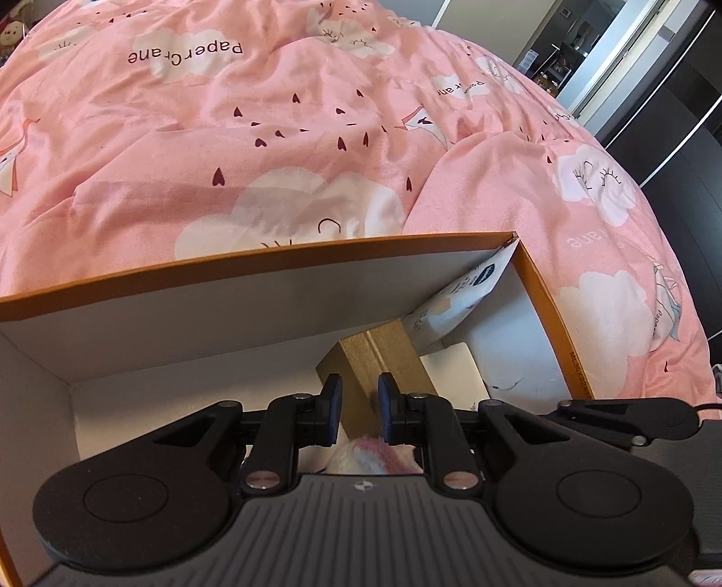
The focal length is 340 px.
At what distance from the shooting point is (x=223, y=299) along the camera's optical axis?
144mm

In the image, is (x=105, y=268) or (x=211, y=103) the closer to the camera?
(x=105, y=268)

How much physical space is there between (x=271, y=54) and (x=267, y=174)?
30.4cm

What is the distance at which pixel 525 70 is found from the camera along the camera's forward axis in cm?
319.9

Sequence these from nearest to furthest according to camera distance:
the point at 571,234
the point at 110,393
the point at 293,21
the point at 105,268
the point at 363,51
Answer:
the point at 110,393, the point at 105,268, the point at 571,234, the point at 293,21, the point at 363,51

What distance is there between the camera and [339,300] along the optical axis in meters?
0.194

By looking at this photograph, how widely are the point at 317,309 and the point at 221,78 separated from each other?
1.186ft

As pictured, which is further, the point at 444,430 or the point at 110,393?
the point at 110,393

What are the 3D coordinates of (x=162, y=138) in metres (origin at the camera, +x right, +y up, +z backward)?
(-0.169, 0.138, -0.224)

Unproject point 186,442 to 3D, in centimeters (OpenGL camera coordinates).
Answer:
(-4.7, -3.8, -7.6)

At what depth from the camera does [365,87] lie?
1.382 feet

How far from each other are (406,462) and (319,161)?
244mm

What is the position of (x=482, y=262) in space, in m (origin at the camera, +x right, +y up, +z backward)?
(0.078, 0.025, -0.209)

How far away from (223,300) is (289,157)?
0.549 feet

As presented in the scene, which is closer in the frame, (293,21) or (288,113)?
(288,113)

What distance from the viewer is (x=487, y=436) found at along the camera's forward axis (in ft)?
0.282

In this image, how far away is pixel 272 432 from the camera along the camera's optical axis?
0.262 feet

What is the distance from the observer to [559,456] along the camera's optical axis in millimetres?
60

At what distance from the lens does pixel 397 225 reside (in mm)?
321

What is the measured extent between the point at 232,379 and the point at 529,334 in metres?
0.197

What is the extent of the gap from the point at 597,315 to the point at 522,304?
0.112m

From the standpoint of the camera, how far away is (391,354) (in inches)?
7.65

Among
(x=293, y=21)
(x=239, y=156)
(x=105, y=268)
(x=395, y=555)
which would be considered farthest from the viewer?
(x=293, y=21)
